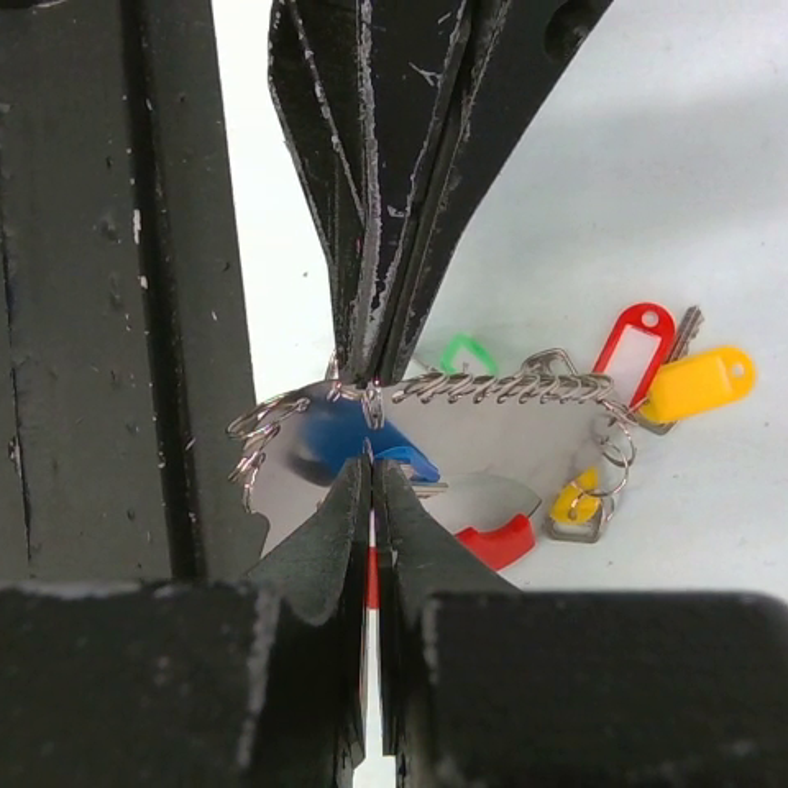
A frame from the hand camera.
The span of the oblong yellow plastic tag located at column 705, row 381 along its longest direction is 4 centimeters.
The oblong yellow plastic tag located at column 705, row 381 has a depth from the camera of 25 centimeters.
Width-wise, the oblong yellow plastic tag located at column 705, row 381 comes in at 2 centimeters.
